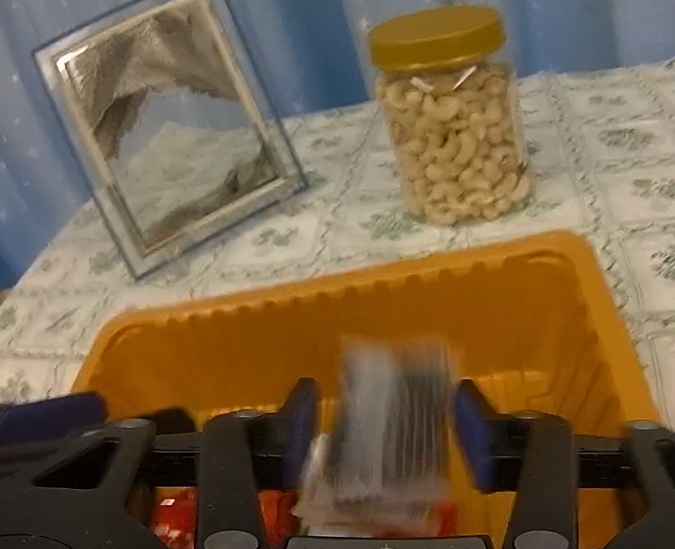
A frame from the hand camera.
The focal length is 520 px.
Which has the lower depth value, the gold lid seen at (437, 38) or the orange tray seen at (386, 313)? The orange tray is nearer the lens.
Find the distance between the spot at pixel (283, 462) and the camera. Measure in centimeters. Looks like 8.9cm.
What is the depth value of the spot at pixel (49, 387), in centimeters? Somewhere near 36.9cm.
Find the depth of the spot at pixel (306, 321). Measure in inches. Close to 10.3in.
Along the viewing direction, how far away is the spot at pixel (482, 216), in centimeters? 36.1cm.
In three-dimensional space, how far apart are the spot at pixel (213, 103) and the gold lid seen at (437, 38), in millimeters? 204mm
